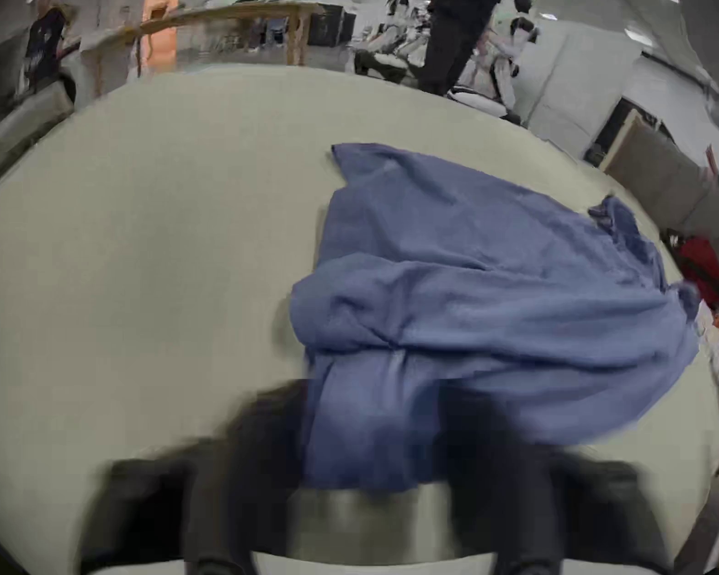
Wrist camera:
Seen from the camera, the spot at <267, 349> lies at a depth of 117 millimetres.
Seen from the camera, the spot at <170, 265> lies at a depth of 132 millimetres.
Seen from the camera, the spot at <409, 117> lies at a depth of 387 millimetres.
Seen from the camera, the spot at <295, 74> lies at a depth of 510 millimetres.
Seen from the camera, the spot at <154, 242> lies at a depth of 139 millimetres.
